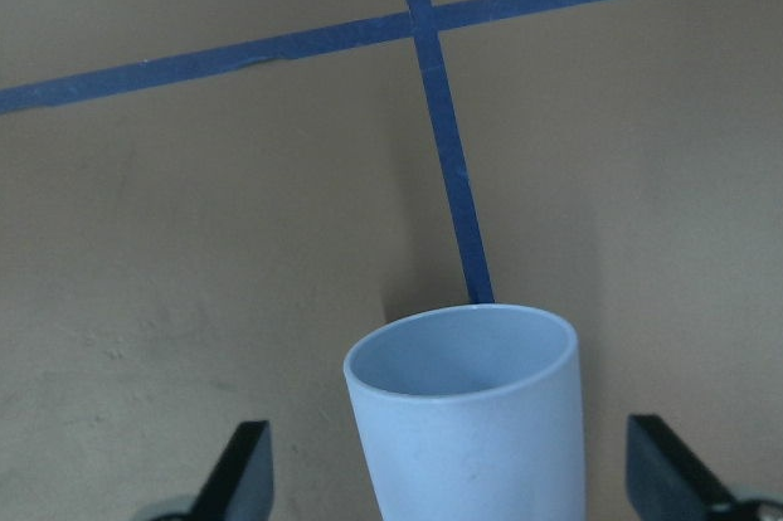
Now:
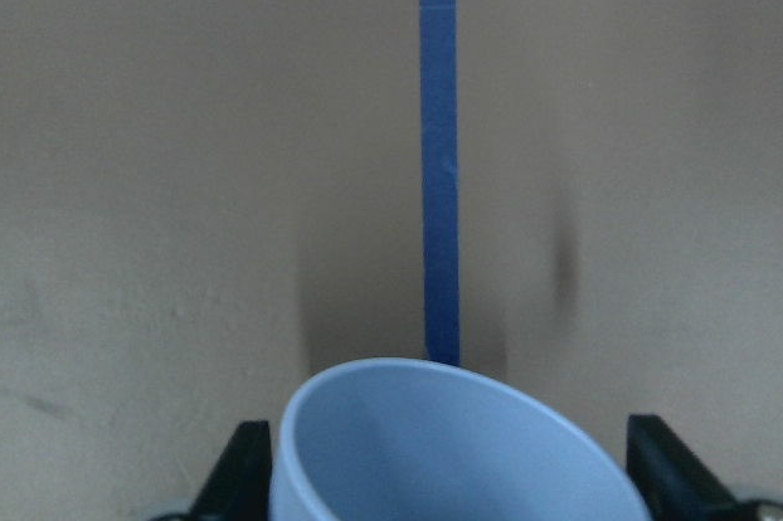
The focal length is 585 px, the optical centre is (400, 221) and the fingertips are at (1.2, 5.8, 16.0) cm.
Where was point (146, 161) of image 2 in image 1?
[260, 209]
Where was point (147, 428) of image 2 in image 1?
[293, 388]
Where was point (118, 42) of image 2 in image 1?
[230, 135]
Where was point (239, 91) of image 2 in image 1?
[313, 150]
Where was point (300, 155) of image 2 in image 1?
[360, 185]
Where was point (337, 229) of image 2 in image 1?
[394, 229]
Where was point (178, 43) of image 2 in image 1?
[268, 128]
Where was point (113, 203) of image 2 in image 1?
[244, 241]
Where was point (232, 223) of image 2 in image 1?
[324, 239]
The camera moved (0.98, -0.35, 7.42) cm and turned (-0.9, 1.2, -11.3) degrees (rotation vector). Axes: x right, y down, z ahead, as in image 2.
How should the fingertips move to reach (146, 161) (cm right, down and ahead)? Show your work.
In image 1: (260, 209)
Lens distortion: small
With the camera's turn undone = (260, 209) rotated by (0.9, -1.2, 11.3) degrees = (253, 171)
Parallax in x = 253 − 146 = 107 px
Pixels from centre = 253 − 400 = -147 px
Depth = (focal length × move right − pixels from centre × move ahead) / parallax = (585 × 0.98 − (-147) × 7.42) / 107 = (573.3 − (-1090.74)) / 107 = 1664.04 / 107 = 15.6 cm
Right of the camera = (x − centre x) × depth / focal length = (146 − 400) × 15.6 / 585 = -6.8 cm
Down from the camera = (y − centre y) × depth / focal length = (161 − 221) × 15.6 / 585 = -1.6 cm
Offset = (right, down, depth) − fingertips = (-6.8, -1.6, 15.6) − (1.2, 5.8, 16.0) = (-8.0, -7.4, -0.4) cm
Between the fingers? no
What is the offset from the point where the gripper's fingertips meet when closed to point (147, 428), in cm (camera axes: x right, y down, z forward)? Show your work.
In image 1: (293, 388)
Lens distortion: small
With the camera's turn undone = (293, 388) rotated by (0.9, -1.2, 11.3) degrees = (251, 354)
Parallax in x = 251 − 147 = 104 px
Pixels from centre = 251 − 400 = -149 px
Depth = (focal length × move right − pixels from centre × move ahead) / parallax = (585 × 0.98 − (-149) × 7.42) / 104 = (573.3 − (-1105.58)) / 104 = 1678.88 / 104 = 16.1 cm
Right of the camera = (x − centre x) × depth / focal length = (147 − 400) × 16.1 / 585 = -7.0 cm
Down from the camera = (y − centre y) × depth / focal length = (428 − 221) × 16.1 / 585 = 5.7 cm
Offset = (right, down, depth) − fingertips = (-7.0, 5.7, 16.1) − (1.2, 5.8, 16.0) = (-8.2, -0.1, 0.1) cm
Between the fingers? no
